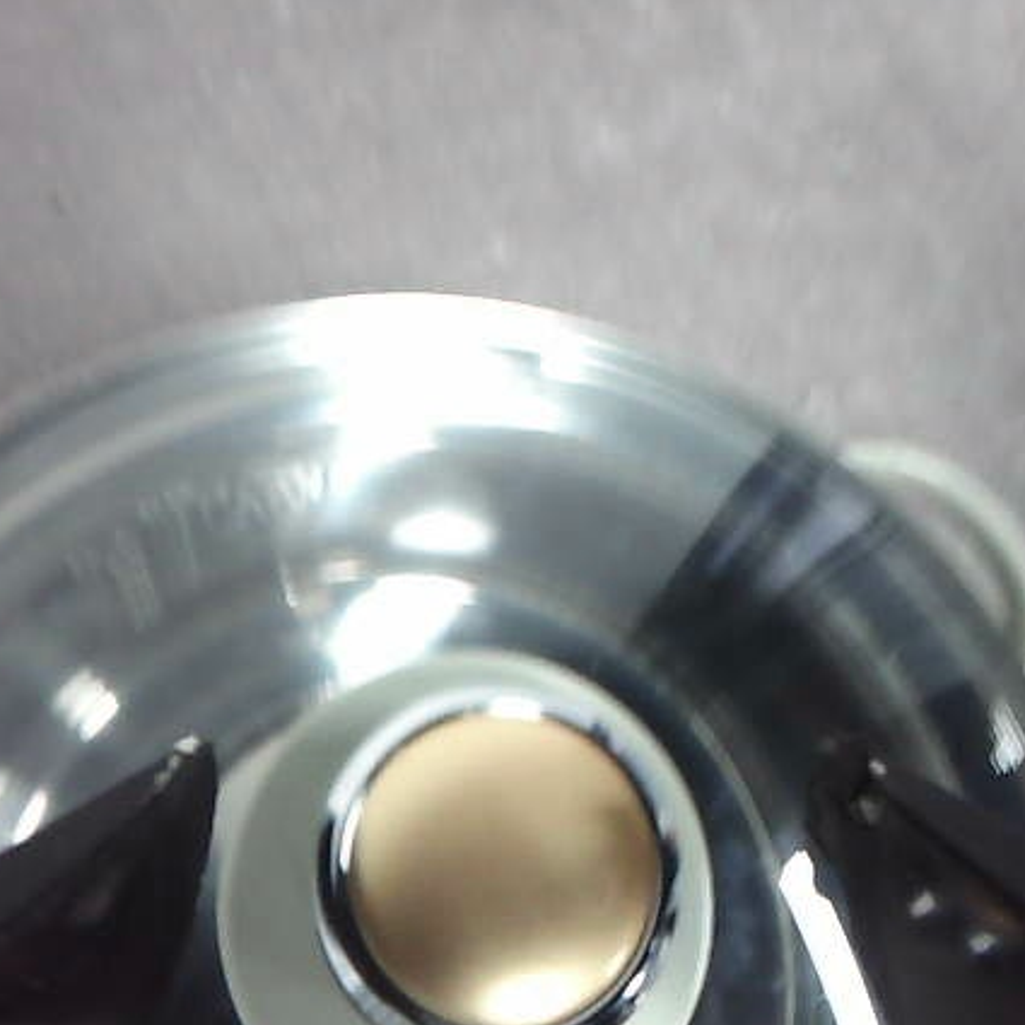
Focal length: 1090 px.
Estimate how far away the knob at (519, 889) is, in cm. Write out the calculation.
Physical size ≈ 3.9 cm
Endpoints: (388, 759), (615, 985)
Apparent size = √((615 - 388)² + (985 - 759)²) = 320 px
Depth = focal length · physical size / apparent size = 1090 · 3.9 / 320 = 13.3 cm
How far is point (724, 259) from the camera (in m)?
0.42
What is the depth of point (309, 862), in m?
0.15
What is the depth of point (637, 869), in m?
0.14
